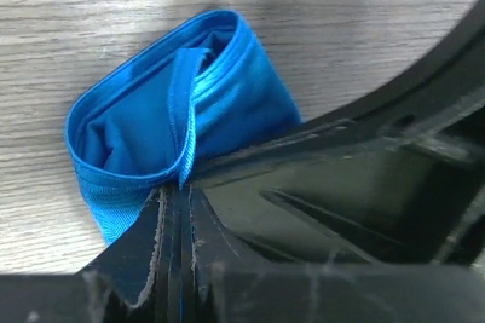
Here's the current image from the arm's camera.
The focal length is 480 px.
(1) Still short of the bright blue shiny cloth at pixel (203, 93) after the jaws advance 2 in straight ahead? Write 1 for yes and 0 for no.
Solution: 0
